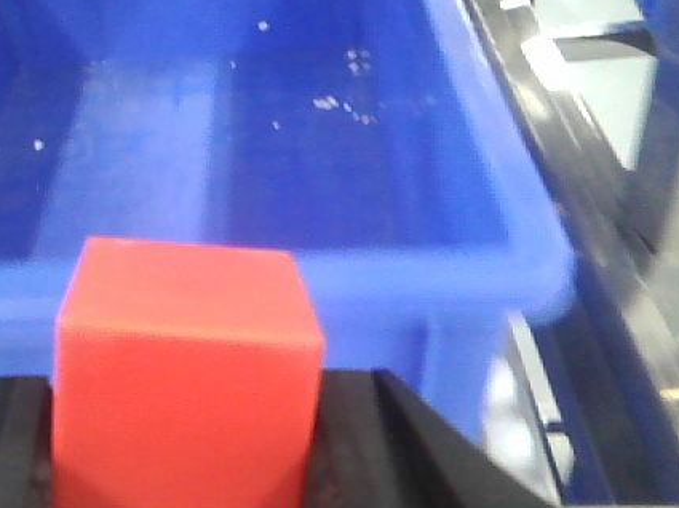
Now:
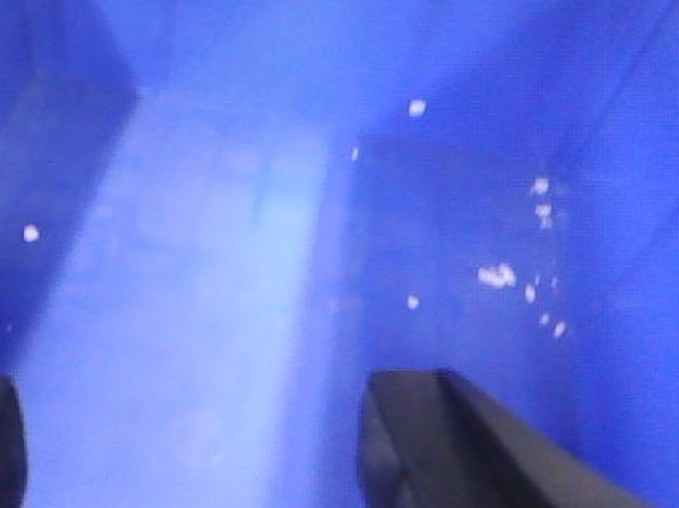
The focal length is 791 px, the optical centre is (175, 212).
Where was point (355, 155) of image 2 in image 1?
[233, 65]
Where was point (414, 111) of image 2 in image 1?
[262, 28]
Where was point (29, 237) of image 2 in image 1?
[38, 147]
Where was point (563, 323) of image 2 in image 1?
[366, 116]
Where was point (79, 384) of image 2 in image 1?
[83, 205]
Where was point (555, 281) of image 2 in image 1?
[361, 98]
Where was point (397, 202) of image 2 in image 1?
[262, 82]
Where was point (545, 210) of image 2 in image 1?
[353, 65]
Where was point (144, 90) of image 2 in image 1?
[93, 61]
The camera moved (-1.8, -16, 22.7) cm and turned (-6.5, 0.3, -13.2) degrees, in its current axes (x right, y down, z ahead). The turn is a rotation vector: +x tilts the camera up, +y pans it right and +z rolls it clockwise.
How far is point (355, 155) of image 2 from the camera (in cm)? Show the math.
Match in image 1: (233, 65)
Lens distortion: small
With the camera's turn undone = (233, 65) rotated by (6.5, -0.3, 13.2) degrees = (274, -12)
Shift in y = -12 − 155 = -167 px
Pixels from centre = -12 − 212 = -224 px
Depth = (focal length × move down − pixels from centre × move ahead) / shift = (791 × (-16) − (-224) × 22.7) / (-167) = (-12656 − (-5084.8)) / (-167) = -7571.2 / (-167) = 45.3 cm
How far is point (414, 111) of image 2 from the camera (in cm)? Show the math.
Match in image 1: (262, 28)
Lens distortion: small
With the camera's turn undone = (262, 28) rotated by (6.5, -0.3, 13.2) degrees = (312, -43)
Shift in y = -43 − 111 = -154 px
Pixels from centre = -43 − 212 = -255 px
Depth = (focal length × move down − pixels from centre × move ahead) / shift = (791 × (-16) − (-255) × 22.7) / (-154) = (-12656 − (-5788.5)) / (-154) = -6867.5 / (-154) = 44.6 cm
